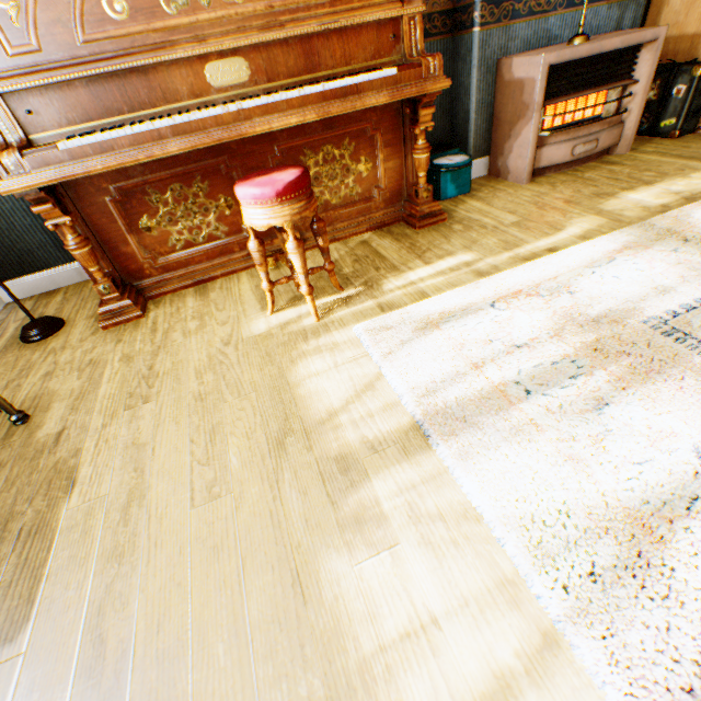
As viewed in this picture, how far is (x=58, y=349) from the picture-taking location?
2.23 metres

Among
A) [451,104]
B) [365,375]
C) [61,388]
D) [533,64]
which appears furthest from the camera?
[451,104]

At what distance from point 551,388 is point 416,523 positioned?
2.40 ft

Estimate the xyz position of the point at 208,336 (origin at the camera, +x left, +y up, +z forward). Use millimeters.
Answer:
(837, 81, 2068)

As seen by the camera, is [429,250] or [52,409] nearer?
[52,409]

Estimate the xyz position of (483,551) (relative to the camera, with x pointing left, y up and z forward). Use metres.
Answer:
(-0.38, -0.57, 0.99)

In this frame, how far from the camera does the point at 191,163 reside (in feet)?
7.31

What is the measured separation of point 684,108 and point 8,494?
18.2 feet

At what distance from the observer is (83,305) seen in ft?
8.82

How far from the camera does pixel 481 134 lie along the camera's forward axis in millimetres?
3268

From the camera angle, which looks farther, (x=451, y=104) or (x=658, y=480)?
(x=451, y=104)

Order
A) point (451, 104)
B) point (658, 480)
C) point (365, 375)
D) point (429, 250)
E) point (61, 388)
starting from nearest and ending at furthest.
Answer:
point (658, 480)
point (365, 375)
point (61, 388)
point (429, 250)
point (451, 104)

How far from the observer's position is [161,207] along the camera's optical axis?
232cm

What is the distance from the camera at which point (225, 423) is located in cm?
152

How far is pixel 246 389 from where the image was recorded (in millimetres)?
1666

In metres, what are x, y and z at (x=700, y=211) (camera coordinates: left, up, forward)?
(-2.19, 0.87, 2.19)

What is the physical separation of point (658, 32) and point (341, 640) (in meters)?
4.48

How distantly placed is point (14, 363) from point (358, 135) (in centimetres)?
271

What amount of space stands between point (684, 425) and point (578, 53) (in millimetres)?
2960

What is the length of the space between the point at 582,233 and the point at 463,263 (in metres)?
0.81

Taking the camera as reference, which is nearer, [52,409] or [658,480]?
[658,480]

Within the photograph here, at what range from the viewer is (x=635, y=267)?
185cm

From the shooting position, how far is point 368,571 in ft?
3.28
